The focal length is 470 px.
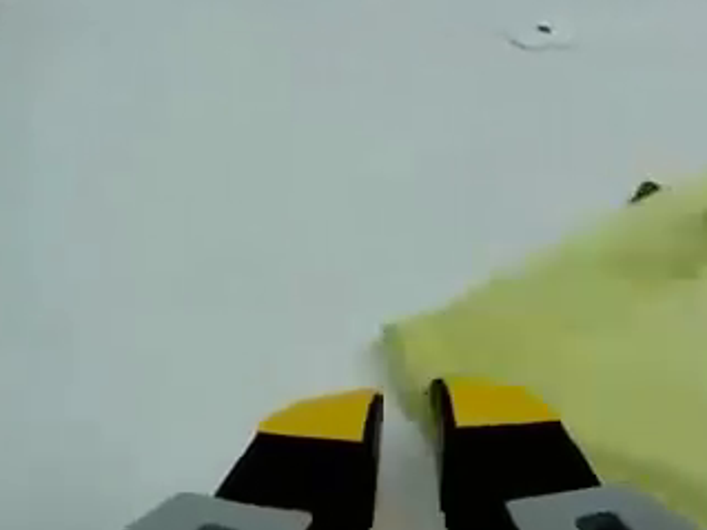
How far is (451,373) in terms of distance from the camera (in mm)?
127

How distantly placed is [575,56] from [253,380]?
0.260 m

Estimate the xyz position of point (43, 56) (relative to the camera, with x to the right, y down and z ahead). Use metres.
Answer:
(-0.218, -0.128, 0.248)

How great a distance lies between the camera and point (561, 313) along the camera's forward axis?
0.134 metres

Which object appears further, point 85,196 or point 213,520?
point 85,196

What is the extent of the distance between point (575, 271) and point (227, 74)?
0.194 m

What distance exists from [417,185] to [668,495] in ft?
0.473

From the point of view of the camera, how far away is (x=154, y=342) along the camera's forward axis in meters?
0.142

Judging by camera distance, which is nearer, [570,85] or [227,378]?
[227,378]

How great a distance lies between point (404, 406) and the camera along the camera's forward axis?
13.1cm

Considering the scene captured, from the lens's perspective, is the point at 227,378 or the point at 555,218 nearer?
the point at 227,378

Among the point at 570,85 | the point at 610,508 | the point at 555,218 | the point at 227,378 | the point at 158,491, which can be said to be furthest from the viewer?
the point at 570,85

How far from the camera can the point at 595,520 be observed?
0.061 metres

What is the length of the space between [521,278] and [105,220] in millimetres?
157

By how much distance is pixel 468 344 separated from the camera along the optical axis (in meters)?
0.131

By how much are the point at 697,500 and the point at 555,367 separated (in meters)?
0.063

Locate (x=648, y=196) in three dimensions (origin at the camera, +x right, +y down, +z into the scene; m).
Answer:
(0.124, -0.024, 0.169)

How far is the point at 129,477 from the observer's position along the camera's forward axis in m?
0.116

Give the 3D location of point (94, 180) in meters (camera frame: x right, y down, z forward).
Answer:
(-0.114, -0.031, 0.182)

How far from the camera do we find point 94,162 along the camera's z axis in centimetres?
18.9

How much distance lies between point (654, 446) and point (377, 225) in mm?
121

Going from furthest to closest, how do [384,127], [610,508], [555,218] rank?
[384,127], [555,218], [610,508]

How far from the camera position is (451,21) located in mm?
271
